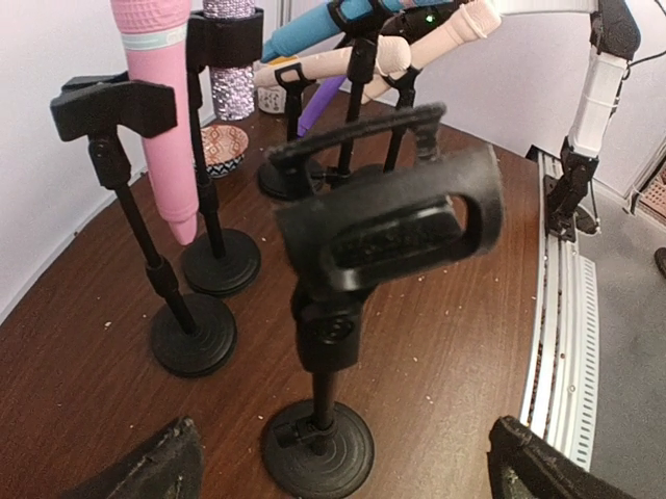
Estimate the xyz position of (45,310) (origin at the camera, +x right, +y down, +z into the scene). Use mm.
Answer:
(-429, 72, 378)

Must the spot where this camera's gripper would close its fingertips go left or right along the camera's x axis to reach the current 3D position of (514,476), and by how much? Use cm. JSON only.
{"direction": "right", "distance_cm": 4.7}

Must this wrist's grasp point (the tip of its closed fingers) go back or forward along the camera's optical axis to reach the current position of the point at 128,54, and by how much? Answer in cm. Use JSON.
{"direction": "forward", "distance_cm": 4.2}

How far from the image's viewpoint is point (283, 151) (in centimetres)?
7.7

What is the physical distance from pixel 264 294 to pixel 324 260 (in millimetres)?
389

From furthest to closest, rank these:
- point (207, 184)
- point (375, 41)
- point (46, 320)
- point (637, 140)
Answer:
point (637, 140) > point (46, 320) > point (207, 184) > point (375, 41)

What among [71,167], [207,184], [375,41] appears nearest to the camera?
[375,41]

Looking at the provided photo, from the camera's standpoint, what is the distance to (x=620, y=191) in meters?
0.712

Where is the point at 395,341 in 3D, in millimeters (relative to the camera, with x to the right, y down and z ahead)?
(67, 100, 423)

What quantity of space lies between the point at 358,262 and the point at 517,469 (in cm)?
6.9

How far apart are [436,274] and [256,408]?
302 millimetres

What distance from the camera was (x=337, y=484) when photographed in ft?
0.981

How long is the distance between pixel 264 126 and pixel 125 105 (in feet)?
1.845

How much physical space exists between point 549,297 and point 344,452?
39.2cm

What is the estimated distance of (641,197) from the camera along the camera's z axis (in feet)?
2.199

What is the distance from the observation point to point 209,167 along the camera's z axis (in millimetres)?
512

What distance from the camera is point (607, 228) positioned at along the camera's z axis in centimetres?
61.5

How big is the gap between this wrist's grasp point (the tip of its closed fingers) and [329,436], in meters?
0.149

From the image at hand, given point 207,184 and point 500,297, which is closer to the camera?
point 207,184

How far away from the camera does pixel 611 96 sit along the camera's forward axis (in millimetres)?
404

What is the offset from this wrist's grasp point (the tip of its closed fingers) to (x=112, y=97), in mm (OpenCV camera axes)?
(-126, -142, 56)

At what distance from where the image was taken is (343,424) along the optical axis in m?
0.337

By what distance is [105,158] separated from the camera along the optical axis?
18.0 centimetres

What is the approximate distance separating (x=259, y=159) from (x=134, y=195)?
9.23 inches

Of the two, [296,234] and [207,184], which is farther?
[207,184]

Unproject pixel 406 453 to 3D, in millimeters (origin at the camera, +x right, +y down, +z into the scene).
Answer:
(70, 211, 338)
